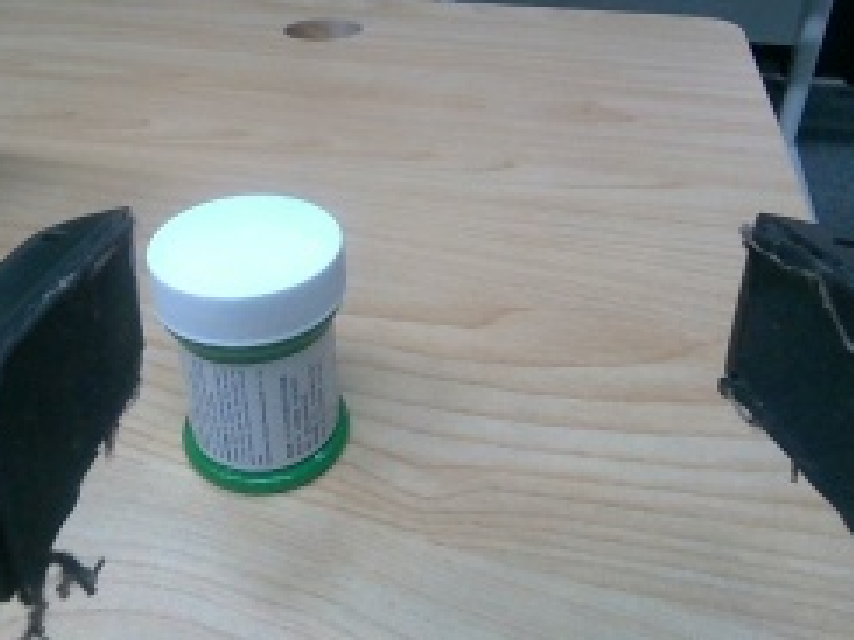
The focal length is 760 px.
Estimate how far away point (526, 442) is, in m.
0.181
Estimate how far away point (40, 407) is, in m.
0.074
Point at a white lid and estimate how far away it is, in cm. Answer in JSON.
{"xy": [243, 260], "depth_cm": 15.3}
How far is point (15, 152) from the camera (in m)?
0.332
